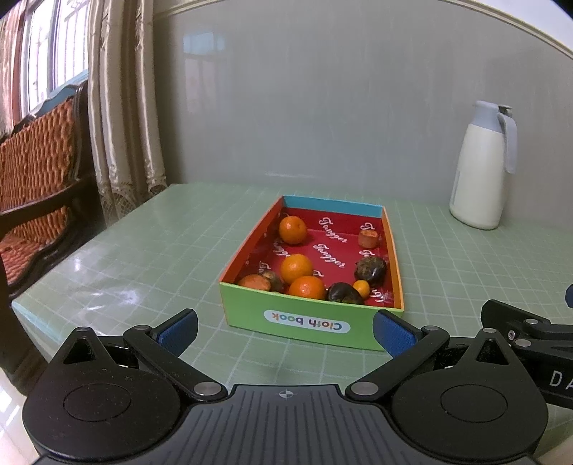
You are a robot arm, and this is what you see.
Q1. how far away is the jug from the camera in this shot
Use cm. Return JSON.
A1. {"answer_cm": 37.1}

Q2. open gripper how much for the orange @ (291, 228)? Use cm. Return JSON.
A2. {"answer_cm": 4.0}

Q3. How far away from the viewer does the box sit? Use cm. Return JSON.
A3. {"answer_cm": 41.4}

